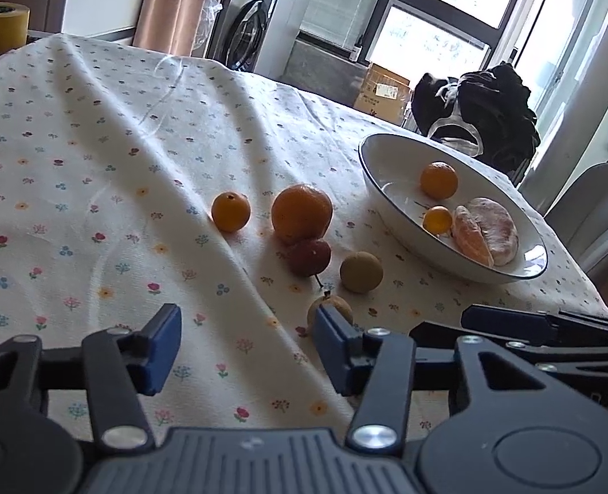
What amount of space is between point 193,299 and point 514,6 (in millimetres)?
2813

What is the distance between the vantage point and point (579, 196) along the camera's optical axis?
3.736 feet

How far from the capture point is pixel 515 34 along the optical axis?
7.196 feet

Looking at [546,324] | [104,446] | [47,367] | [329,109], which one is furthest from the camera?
[329,109]

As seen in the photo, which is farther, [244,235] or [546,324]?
[244,235]

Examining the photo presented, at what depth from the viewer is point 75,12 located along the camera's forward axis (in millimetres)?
768

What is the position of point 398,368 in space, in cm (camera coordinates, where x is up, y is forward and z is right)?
(-2.6, 8.6, 2.0)

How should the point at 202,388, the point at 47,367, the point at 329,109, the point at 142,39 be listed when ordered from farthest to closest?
the point at 142,39 → the point at 329,109 → the point at 202,388 → the point at 47,367

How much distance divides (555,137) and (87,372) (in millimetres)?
1471

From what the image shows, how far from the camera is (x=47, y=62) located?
0.350 meters

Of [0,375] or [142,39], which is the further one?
[142,39]

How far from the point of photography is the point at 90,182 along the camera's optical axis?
24.8 cm

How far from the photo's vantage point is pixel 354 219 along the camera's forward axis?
33.8 centimetres

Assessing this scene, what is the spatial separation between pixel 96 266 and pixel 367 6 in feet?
9.357

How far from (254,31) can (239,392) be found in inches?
77.84

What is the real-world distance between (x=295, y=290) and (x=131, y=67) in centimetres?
33.5

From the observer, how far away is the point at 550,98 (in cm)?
136.7

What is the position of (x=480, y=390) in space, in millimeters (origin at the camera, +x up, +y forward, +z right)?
(-28, 74, 34)

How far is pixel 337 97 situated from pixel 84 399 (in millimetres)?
2817

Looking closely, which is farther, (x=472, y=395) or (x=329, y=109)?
(x=329, y=109)

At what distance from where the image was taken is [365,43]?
8.575 ft

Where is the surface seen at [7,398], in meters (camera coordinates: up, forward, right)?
(-0.029, 0.059, -0.052)

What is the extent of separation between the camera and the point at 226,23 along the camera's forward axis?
1531 mm
